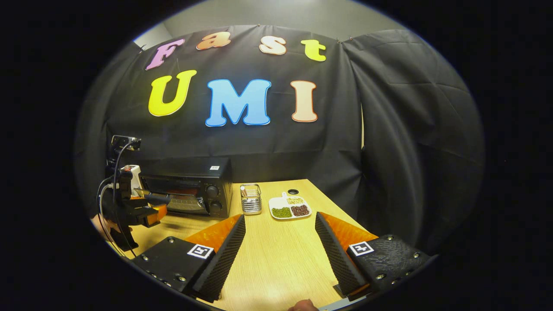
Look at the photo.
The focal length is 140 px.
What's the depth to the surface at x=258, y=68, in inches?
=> Somewhere near 25.0 inches.
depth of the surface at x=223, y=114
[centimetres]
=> Depth: 65.8 centimetres.
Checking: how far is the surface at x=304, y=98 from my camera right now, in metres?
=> Roughly 0.727 metres.
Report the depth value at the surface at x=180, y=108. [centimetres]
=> The camera is 58.8 centimetres from the surface at x=180, y=108.
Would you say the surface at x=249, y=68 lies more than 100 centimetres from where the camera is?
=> no
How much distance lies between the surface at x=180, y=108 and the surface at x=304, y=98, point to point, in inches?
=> Best guess: 28.3 inches.
